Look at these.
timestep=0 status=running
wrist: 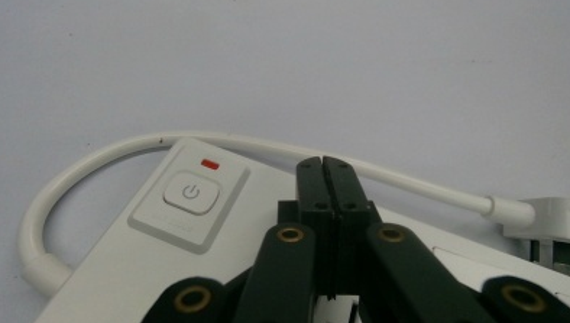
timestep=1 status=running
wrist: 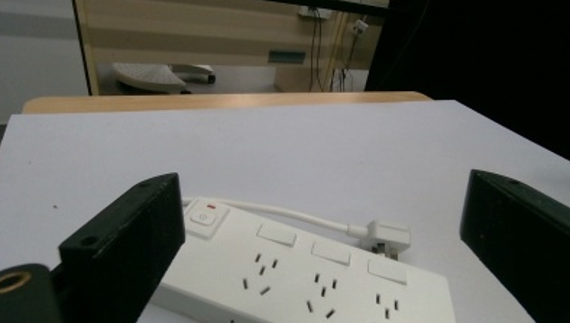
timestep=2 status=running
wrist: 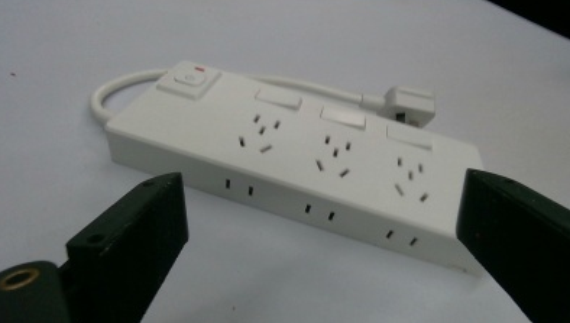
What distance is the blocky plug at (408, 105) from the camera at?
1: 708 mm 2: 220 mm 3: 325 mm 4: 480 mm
2
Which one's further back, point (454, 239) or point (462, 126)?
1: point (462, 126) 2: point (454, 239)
1
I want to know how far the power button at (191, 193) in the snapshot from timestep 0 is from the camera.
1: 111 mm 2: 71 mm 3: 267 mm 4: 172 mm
1
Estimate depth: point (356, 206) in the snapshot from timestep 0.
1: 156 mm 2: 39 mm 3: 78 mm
3
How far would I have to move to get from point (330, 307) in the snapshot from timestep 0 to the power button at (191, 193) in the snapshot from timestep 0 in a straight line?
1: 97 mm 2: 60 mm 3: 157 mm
2
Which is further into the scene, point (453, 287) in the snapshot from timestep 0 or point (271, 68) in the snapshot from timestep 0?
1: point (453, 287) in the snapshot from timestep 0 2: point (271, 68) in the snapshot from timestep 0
2
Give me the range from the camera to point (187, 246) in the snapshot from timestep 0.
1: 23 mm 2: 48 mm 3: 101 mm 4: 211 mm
3
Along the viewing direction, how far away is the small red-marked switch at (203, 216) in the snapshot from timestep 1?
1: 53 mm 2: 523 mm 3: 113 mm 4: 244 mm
4
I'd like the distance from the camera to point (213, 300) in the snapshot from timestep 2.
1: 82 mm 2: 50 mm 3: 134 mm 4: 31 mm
3
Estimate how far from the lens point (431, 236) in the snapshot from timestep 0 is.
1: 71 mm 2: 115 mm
2
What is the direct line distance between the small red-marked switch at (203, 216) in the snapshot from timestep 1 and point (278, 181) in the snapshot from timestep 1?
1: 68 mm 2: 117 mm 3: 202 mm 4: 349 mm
2
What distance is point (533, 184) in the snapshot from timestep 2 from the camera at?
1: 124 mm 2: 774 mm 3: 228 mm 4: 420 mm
3
